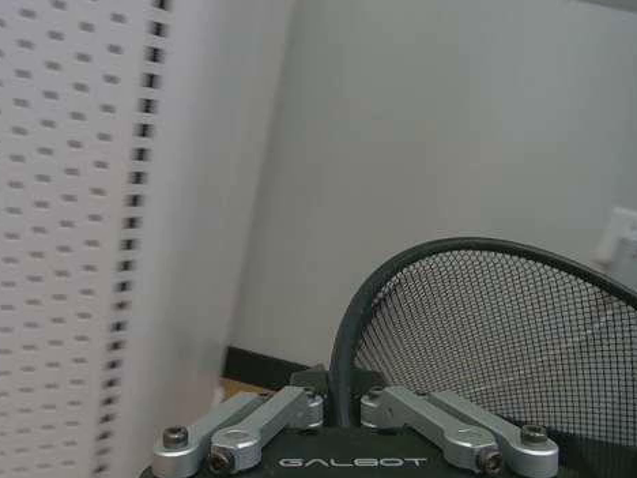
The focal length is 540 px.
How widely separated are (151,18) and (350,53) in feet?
1.77

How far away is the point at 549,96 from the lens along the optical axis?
2.565 ft

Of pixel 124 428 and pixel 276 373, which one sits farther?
pixel 276 373

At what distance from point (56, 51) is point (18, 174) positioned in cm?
7.9

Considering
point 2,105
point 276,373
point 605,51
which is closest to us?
point 2,105

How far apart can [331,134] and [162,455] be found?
716mm

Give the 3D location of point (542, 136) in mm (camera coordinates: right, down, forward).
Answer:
(328, -149, 795)

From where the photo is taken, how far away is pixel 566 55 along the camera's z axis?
2.517 ft

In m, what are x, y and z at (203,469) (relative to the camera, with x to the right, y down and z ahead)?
(-0.035, 0.069, 0.159)

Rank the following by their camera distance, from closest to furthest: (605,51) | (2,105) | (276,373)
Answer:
1. (2,105)
2. (605,51)
3. (276,373)

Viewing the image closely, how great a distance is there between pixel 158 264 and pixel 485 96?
609 mm

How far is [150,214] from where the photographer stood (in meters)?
0.33

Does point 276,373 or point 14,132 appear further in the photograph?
point 276,373

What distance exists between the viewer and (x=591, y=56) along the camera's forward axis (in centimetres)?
76.4

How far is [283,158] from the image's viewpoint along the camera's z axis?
0.84 meters

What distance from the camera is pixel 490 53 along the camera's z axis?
2.550 feet

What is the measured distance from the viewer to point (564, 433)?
861mm

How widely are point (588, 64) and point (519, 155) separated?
6.00 inches

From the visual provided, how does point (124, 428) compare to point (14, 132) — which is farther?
point (124, 428)

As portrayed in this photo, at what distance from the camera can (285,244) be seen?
2.877 ft

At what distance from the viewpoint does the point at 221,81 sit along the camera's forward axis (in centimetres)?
34.0

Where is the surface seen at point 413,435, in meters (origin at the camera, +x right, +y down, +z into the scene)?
(0.031, 0.064, 0.172)

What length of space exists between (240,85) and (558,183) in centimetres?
59.0
